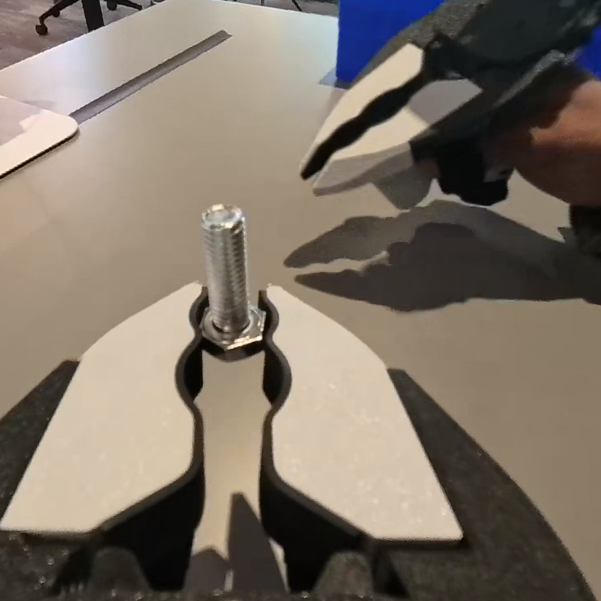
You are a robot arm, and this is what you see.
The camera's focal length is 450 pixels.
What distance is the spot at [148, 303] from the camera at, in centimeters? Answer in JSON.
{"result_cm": 26.7}
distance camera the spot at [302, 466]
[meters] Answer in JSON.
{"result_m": 0.072}
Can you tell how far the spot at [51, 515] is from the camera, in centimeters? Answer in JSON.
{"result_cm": 5.8}
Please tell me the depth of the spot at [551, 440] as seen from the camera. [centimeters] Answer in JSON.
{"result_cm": 23.5}
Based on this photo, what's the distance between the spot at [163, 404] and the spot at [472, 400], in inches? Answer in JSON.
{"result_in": 8.0}
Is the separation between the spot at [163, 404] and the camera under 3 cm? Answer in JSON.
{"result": false}
